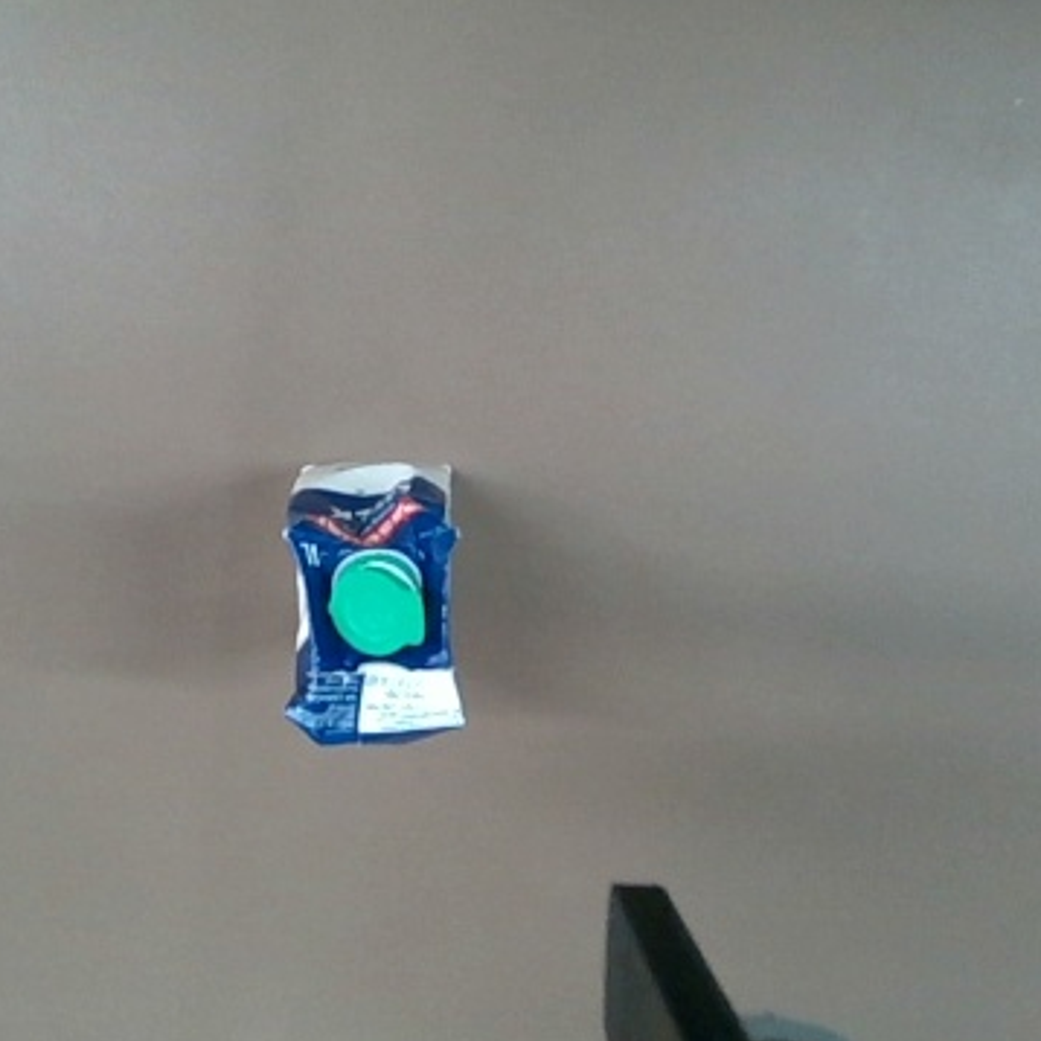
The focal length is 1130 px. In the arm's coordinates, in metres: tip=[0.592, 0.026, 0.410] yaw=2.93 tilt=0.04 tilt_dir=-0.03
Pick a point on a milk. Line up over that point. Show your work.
Milk: at (376, 606)
Going straight down, the gripper lands at: (350, 593)
Offset right in the picture ~ 0.009 m
Offset up in the picture ~ -0.004 m
Picture right, in the arm's axes = (cos(yaw), sin(yaw)) = (cos(2.93), sin(2.93)) = (-0.978, 0.210)
Picture up, in the arm's axes = (-sin(yaw), cos(yaw)) = (-0.210, -0.978)
Move = offset right * picture right + offset up * picture up = 0.009 * (-0.978, 0.210) + (-0.004) * (-0.210, -0.978) = (-0.008, 0.006) m
New position = tip + move = (0.592, 0.026) + (-0.008, 0.006) = (0.584, 0.032) m
Distance to move = sqrt((-0.008)**2 + 0.006**2) = 0.010 m
Lined up already (within 0.02 m)? 0.010 < 0.02, so yes
